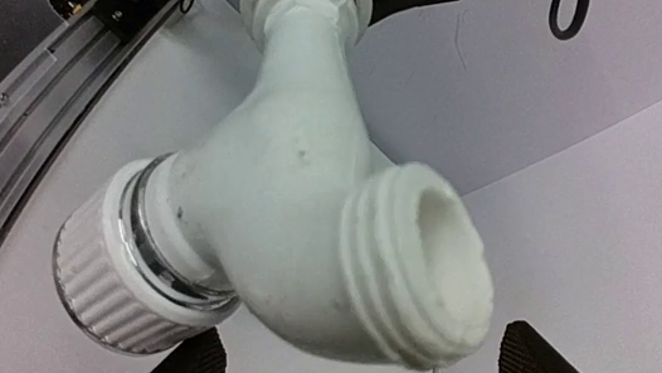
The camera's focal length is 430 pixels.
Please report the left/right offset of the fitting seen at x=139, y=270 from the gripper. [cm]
About 4.2 cm left, I think.
